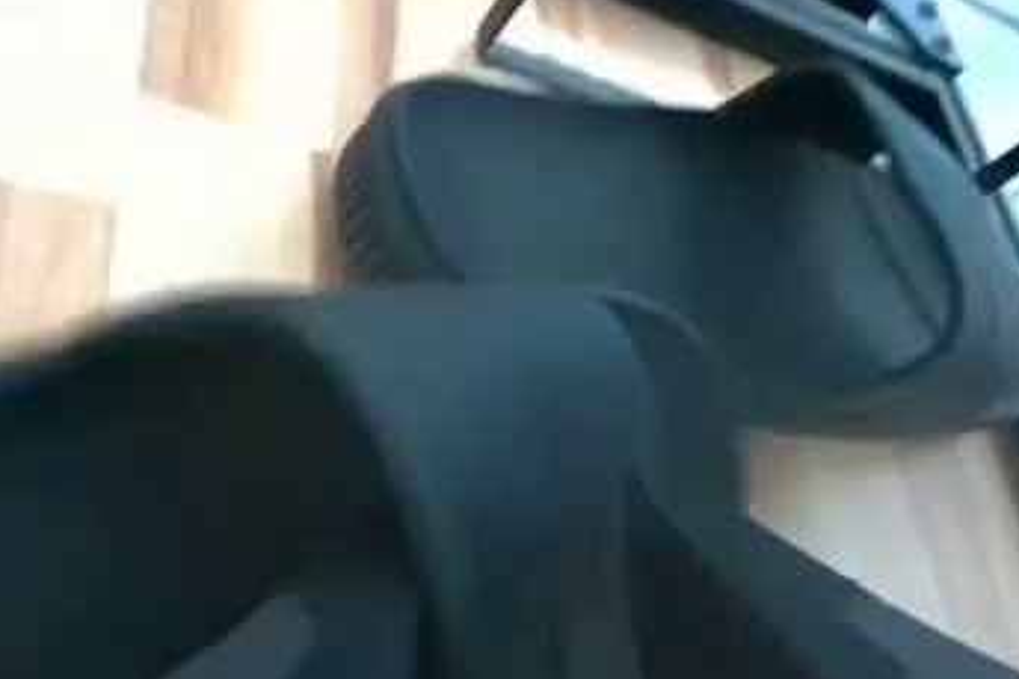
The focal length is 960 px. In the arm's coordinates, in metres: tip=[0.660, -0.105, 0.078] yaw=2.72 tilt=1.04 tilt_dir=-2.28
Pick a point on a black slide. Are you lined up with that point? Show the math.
Black slide: pixel (783, 212)
Spot straight below the gripper: (550, 490)
Gap right in the picture ~ 0.108 m
Gap up in the picture ~ 0.124 m
Picture right, in the arm's axes = (cos(yaw), sin(yaw)) = (cos(2.72), sin(2.72)) = (-0.912, 0.409)
Picture up, in the arm's axes = (-sin(yaw), cos(yaw)) = (-0.409, -0.912)
Move = gap right * picture right + gap up * picture up = 0.108 * (-0.912, 0.409) + 0.124 * (-0.409, -0.912) = (-0.149, -0.069) m
Goal = tip + move = (0.660, -0.105) + (-0.149, -0.069) = (0.511, -0.174) m
Length of the move = sqrt((-0.149)**2 + (-0.069)**2) = 0.164 m
Lined up (within 0.02 m)? 0.164 >= 0.02, so no
